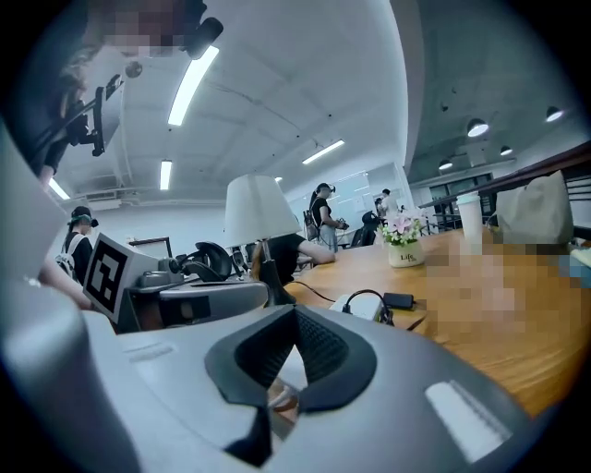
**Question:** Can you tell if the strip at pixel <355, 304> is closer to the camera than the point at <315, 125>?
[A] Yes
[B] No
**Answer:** A

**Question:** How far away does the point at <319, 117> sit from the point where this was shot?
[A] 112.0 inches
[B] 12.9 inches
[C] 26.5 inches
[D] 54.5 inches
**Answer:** A

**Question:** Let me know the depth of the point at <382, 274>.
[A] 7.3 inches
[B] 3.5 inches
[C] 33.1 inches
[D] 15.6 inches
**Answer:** D

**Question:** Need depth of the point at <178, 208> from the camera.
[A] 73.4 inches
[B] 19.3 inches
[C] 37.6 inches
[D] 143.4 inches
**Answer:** D

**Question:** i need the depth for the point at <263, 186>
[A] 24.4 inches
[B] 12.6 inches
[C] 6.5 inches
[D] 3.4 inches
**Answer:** B

